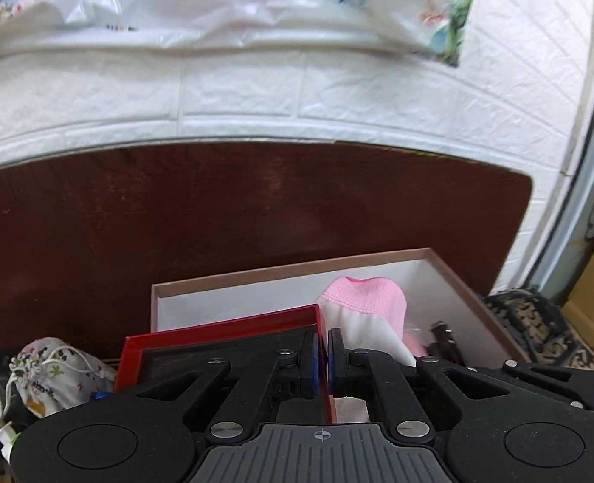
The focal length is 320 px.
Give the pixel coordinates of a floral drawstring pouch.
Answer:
(53, 372)

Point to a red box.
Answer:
(221, 337)

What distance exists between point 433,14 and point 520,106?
28.1 cm

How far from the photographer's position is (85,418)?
2.18 inches

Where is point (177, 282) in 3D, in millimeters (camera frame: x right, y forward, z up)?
(-105, 261, -35)

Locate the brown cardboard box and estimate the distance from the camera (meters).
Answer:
(289, 271), 0.301 meters

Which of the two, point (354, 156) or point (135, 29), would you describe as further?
point (354, 156)

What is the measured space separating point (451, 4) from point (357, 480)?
32.8 centimetres

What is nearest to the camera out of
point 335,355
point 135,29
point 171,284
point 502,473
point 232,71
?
point 502,473

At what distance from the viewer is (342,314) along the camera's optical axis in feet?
0.551

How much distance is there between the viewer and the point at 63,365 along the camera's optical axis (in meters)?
0.188

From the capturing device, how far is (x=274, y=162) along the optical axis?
25.3cm

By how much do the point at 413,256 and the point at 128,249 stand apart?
0.297 meters

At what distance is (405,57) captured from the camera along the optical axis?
0.268 meters

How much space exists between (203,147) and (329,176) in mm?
112

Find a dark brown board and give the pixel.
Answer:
(221, 210)

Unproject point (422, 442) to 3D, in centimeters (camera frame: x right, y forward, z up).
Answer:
(2.5, 5.2, -4.1)

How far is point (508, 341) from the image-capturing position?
24.2cm

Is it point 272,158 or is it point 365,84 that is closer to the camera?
point 272,158

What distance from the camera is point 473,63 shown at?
296 mm

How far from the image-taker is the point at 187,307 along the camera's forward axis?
0.903 ft
